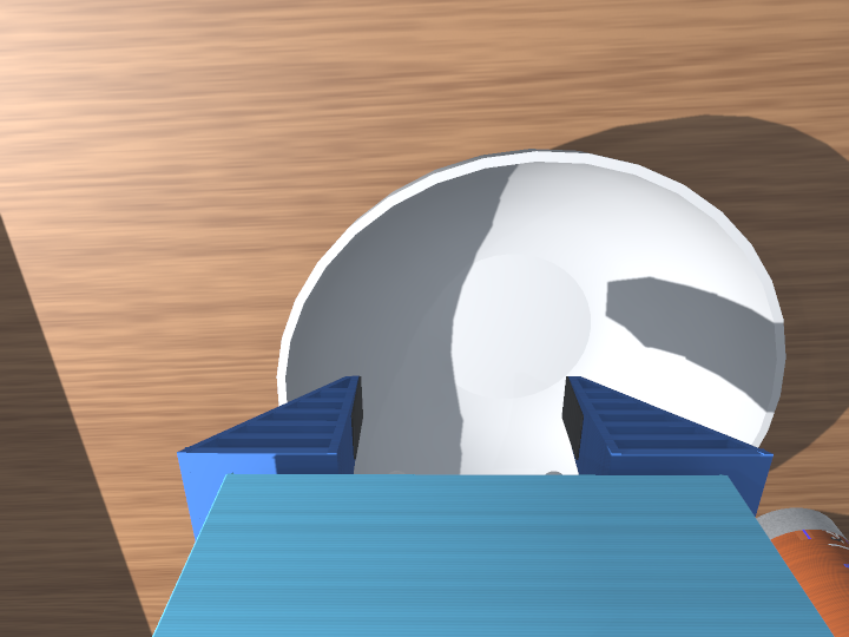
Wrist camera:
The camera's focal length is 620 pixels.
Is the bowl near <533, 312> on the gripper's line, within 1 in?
no
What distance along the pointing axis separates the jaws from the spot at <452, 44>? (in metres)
0.089 m.
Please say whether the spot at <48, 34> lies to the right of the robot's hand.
no
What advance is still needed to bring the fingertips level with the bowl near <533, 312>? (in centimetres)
Approx. 8.7 cm.
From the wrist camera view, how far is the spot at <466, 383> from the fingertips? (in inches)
Estimated at 4.0 in.
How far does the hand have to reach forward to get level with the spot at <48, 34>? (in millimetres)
88 mm along the approach axis.
